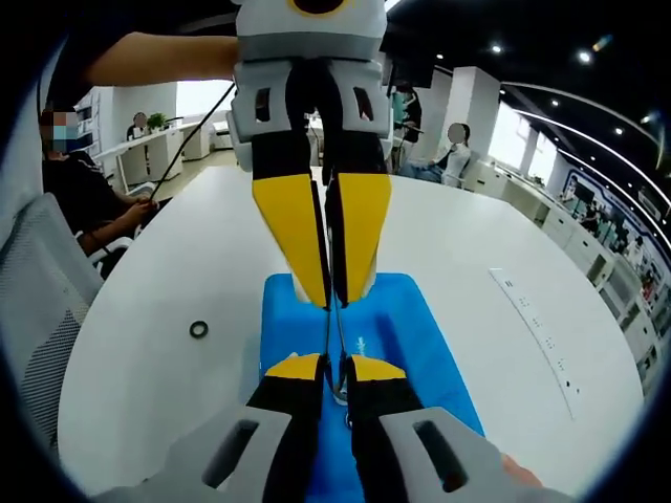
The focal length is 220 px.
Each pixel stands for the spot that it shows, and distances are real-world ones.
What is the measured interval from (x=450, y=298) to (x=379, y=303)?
4.35 inches

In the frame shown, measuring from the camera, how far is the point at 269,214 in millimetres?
72

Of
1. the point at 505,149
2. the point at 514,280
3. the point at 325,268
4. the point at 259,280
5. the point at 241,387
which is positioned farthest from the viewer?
the point at 505,149

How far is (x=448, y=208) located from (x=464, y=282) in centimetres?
29.4

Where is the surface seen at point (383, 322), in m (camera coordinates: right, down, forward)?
(0.044, 0.062, 0.201)

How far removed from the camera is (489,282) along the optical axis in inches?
10.97

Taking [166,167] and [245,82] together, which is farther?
[166,167]

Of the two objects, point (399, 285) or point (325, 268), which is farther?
point (399, 285)

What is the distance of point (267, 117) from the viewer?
78 millimetres

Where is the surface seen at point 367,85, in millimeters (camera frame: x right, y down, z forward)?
(16, -88, 89)

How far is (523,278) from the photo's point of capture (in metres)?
0.303

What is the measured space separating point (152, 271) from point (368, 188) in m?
0.273

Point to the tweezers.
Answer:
(333, 327)

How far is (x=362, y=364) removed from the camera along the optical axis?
0.312 feet

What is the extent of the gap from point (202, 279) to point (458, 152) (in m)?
2.279

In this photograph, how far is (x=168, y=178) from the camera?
7.739 ft

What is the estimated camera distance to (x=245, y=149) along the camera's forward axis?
77 millimetres

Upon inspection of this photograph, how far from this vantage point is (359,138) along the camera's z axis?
83 mm
